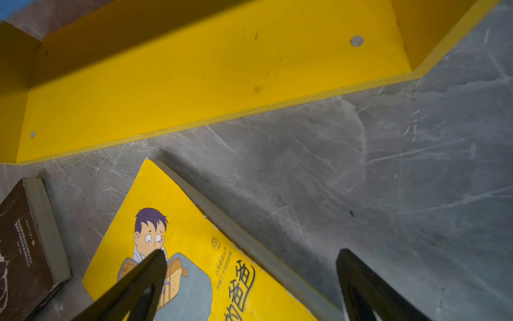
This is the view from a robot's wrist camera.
How far away is the yellow book at x=218, y=285 from the hand's fingertips?
A. 1.3 inches B. 4.1 inches C. 2.8 inches D. 1.9 inches
C
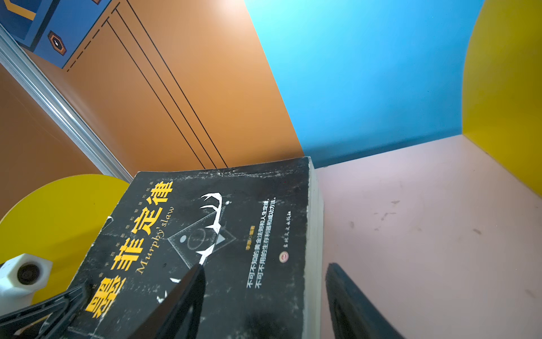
How far away is the black book at x=238, y=220 from the hand's fingertips?
A. 0.3 inches B. 1.3 inches C. 2.5 inches D. 0.7 inches
C
